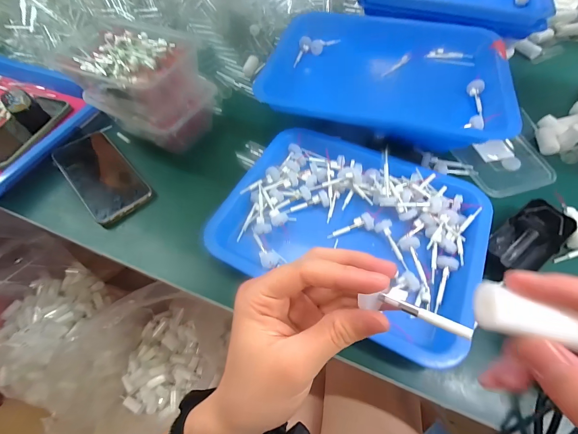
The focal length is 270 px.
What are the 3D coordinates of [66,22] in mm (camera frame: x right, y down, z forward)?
(-434, -379, 531)

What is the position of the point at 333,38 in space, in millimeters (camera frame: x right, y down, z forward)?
(79, -312, 479)

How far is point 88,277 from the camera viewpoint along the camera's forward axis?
0.680m

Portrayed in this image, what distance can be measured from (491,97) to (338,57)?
23.9 centimetres

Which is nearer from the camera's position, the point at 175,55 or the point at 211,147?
the point at 175,55

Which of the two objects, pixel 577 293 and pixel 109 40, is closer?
pixel 577 293

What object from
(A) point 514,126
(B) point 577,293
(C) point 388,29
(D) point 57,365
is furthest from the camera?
(D) point 57,365

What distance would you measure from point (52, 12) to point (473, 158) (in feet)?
2.603

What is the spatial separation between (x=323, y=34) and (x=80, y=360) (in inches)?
33.39

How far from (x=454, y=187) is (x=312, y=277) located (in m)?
0.288

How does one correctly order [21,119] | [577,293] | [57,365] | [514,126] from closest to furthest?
1. [577,293]
2. [514,126]
3. [21,119]
4. [57,365]

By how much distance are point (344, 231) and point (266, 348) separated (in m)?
0.208

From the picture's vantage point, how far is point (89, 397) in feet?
2.235

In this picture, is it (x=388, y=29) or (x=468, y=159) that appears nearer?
(x=468, y=159)

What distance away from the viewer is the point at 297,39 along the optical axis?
46.3cm

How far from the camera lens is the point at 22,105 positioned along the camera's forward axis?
413mm

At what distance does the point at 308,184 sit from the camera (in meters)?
0.352

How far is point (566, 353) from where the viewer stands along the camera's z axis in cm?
10.9

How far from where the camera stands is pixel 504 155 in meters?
0.382

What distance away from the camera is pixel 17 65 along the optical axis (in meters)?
0.540

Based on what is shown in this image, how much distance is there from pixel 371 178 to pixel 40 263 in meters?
0.797

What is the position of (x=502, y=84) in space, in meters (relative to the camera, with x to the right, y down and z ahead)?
(0.282, -0.176, 0.361)

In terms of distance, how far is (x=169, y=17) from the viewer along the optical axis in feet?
1.971
